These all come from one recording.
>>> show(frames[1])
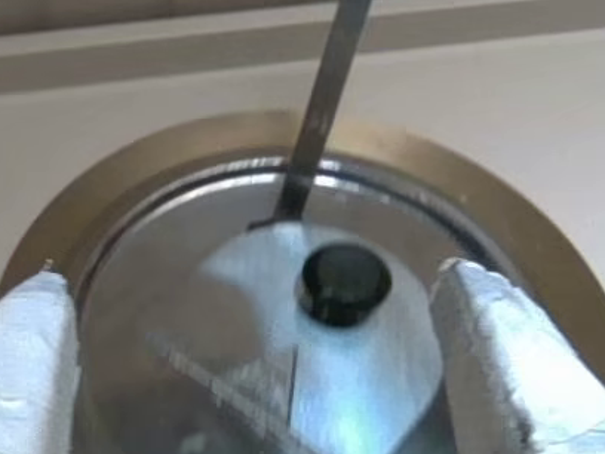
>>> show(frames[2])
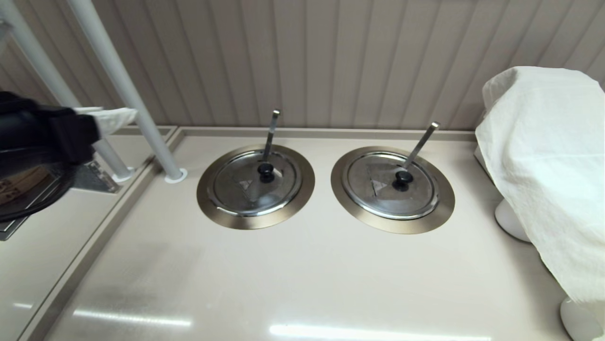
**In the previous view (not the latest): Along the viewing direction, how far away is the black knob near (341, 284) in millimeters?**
roughly 473 mm

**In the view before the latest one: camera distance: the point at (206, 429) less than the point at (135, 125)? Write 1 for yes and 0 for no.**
1

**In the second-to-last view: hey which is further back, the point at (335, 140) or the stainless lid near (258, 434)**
the point at (335, 140)

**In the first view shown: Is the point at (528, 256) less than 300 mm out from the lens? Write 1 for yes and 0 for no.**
0

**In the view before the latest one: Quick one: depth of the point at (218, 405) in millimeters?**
roughly 448 mm

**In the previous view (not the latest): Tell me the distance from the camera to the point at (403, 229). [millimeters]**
roughly 533 mm

